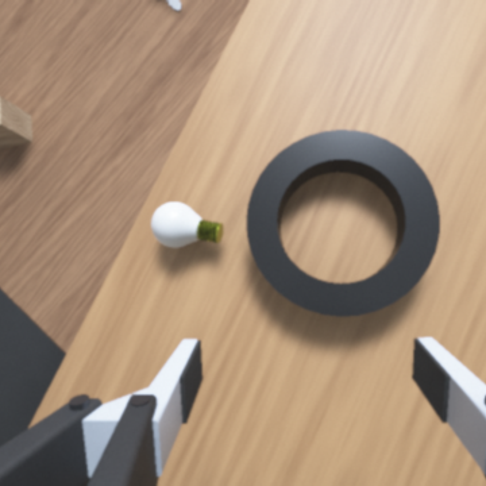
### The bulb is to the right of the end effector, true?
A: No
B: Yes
A

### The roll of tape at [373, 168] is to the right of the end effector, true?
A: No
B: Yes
B

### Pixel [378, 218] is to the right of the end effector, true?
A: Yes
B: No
A

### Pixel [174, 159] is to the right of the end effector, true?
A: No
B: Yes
A

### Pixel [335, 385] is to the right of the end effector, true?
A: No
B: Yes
B

